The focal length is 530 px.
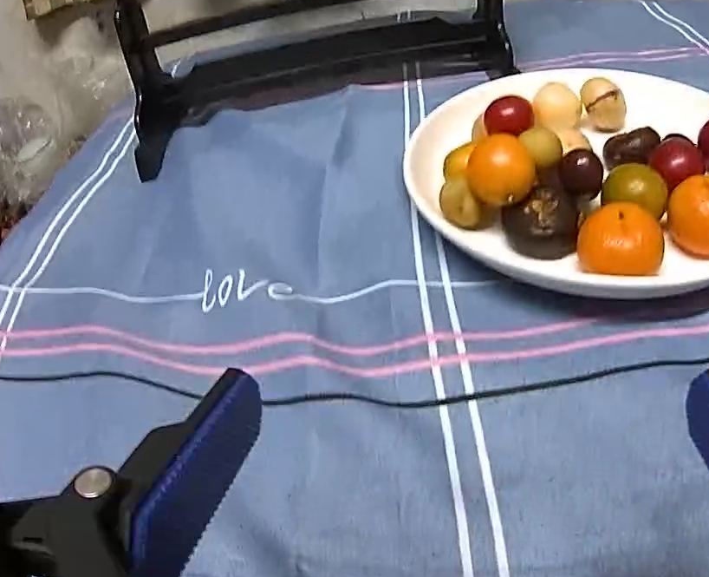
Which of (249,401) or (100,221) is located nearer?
(249,401)

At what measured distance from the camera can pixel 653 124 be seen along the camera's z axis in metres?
0.345

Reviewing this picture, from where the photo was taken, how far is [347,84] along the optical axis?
503 millimetres

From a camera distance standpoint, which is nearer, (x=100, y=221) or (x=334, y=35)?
(x=100, y=221)

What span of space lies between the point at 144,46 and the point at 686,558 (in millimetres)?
542

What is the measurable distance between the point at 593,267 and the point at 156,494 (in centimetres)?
22.3

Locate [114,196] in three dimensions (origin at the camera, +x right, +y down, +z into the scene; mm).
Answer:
(-214, -72, 430)

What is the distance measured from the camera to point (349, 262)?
31.0 centimetres

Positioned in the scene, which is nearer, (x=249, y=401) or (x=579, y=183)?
(x=249, y=401)

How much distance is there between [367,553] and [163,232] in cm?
27.3

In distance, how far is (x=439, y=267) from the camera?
29.3 centimetres

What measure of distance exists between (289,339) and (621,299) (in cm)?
17.4

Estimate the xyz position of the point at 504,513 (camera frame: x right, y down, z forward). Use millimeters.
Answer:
(55, 91, 194)

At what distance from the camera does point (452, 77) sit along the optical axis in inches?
19.04

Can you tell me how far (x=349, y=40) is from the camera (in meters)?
0.457

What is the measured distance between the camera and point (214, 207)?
1.242 ft

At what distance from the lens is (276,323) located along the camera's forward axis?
11.23 inches

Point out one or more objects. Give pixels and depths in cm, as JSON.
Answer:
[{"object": "round bench", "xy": [299, 495], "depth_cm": 22.0}]
